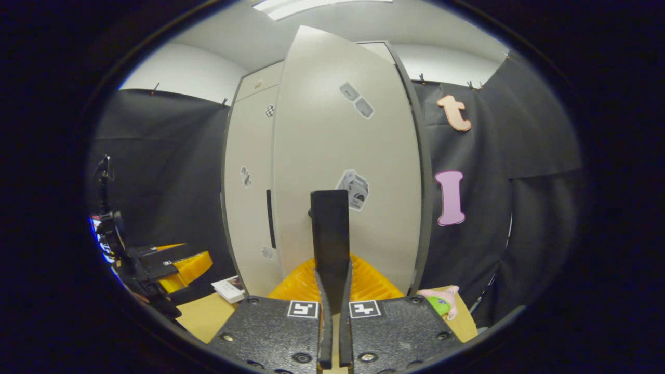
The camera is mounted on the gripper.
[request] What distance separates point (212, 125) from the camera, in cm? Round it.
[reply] 76 centimetres.
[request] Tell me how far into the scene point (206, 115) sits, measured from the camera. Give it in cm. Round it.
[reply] 71 centimetres.
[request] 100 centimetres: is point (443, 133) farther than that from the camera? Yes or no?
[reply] No.
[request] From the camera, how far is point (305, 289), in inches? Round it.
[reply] 3 inches.
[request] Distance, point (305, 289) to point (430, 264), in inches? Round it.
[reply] 36 inches.
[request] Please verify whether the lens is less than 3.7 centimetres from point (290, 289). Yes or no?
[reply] No.
